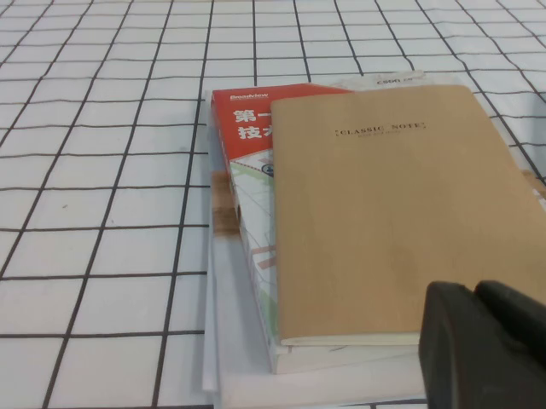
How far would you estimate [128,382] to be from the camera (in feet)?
0.786

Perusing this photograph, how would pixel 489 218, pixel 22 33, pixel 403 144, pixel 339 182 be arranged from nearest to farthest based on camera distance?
pixel 489 218, pixel 339 182, pixel 403 144, pixel 22 33

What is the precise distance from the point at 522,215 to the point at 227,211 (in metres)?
0.162

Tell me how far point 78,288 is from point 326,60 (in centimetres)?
32.0

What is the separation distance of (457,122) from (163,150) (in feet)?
0.671

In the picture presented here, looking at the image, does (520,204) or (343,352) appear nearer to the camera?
(343,352)

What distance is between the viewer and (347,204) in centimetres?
28.1

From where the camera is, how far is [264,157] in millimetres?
331

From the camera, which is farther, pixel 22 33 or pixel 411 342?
pixel 22 33

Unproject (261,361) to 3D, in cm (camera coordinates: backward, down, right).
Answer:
(-23.7, 6.9, -0.3)

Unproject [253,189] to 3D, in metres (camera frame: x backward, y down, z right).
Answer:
(-0.306, -0.013, -0.008)

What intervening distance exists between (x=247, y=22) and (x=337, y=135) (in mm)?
287

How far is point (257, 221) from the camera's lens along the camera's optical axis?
0.284 metres

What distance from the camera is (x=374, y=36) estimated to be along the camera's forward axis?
534mm

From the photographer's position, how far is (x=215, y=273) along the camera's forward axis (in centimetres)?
27.7

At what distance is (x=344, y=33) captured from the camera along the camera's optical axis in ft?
1.768

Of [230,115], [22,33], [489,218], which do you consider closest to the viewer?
[489,218]

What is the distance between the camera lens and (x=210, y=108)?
0.421m

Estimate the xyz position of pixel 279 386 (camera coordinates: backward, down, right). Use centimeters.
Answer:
(-22.9, 7.7, 0.5)

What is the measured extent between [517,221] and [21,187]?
12.01 inches

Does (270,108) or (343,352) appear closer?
(343,352)

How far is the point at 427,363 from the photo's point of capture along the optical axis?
0.368ft

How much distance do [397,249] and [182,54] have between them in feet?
1.103
